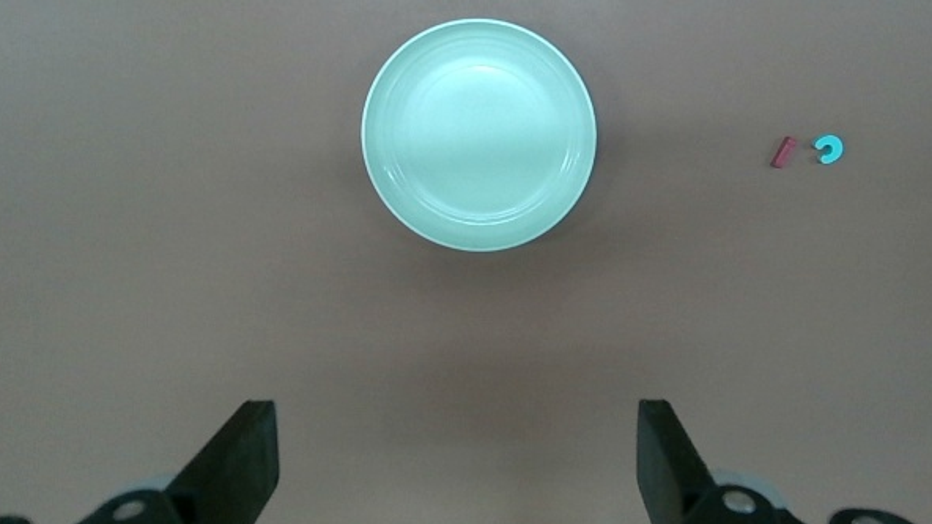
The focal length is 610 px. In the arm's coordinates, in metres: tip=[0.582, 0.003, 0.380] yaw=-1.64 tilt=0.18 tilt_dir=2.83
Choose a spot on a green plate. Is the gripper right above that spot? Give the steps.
Green plate: pixel (480, 136)
Spot straight below the gripper: (504, 140)
Error right in the picture ≈ -0.020 m
Error up in the picture ≈ 0.004 m
Picture right, in the arm's axes = (cos(yaw), sin(yaw)) = (cos(-1.64), sin(-1.64)) = (-0.069, -0.998)
Picture up, in the arm's axes = (-sin(yaw), cos(yaw)) = (0.998, -0.069)
Move = error right * picture right + error up * picture up = -0.020 * (-0.069, -0.998) + 0.004 * (0.998, -0.069) = (0.005, 0.020) m
Target = tip + move = (0.582, 0.003) + (0.005, 0.020) = (0.587, 0.023) m
Distance to move = sqrt(0.005^2 + 0.020^2) = 0.021 m
Lined up (within 0.02 m)? 0.021 >= 0.02, so no
